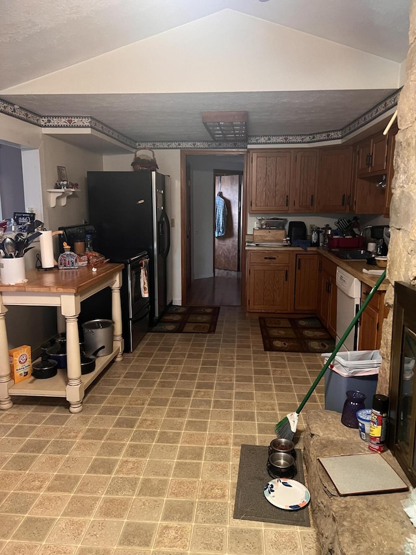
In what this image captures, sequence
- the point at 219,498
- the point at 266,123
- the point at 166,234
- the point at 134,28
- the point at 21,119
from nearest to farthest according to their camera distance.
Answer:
the point at 219,498 < the point at 134,28 < the point at 21,119 < the point at 266,123 < the point at 166,234

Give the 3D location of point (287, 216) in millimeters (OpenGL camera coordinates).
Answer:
(1061, 806, -5363)

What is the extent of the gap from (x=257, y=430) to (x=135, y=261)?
2.00m

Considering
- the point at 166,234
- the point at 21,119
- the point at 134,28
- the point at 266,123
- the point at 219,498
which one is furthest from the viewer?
the point at 166,234

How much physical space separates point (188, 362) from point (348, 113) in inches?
103

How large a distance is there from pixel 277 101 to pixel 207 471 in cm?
259

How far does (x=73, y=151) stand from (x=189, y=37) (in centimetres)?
208

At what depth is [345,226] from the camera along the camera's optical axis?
4.93 m

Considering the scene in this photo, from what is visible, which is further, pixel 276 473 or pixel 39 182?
pixel 39 182

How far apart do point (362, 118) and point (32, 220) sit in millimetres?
2986

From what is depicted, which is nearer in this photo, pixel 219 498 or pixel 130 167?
pixel 219 498

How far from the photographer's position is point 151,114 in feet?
11.6

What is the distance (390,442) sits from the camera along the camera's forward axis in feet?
5.82

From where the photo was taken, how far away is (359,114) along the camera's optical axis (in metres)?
3.58

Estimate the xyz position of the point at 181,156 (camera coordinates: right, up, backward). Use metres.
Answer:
(-0.34, 1.56, -5.20)

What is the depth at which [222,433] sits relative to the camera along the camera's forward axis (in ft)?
8.07

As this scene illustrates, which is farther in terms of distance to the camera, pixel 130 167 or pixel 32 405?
pixel 130 167

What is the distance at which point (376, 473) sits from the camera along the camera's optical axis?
5.31ft

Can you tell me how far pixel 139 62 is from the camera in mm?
2809

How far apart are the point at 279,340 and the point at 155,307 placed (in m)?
1.43

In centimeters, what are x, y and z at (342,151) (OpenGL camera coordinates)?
(151, 142, -454)

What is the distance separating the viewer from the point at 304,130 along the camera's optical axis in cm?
445

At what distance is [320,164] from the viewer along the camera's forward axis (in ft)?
15.7
